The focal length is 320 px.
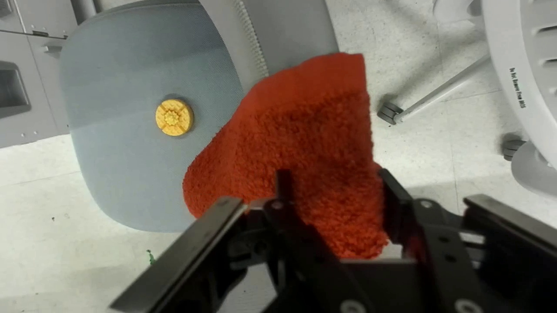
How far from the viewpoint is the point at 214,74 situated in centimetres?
60.6

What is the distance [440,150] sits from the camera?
3.216 ft

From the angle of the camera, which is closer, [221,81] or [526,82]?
[526,82]

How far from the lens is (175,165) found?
0.653 meters

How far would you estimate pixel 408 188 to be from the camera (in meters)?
1.026

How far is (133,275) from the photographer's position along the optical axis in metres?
1.312

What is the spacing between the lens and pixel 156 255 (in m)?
1.269

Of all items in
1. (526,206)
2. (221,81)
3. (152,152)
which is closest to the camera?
(221,81)

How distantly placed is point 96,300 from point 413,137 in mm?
1434

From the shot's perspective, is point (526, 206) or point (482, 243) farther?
point (526, 206)

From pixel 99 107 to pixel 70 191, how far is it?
791mm

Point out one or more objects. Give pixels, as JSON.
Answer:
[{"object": "towel", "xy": [313, 122]}]

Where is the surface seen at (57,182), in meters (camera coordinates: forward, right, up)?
(1.259, -0.869, -0.102)

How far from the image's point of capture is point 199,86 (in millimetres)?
614

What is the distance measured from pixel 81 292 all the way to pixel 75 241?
246 millimetres

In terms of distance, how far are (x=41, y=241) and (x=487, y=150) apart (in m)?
1.713

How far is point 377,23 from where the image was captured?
927 mm

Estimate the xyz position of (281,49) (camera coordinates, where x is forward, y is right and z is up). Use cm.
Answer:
(16.8, 0.2, 5.6)
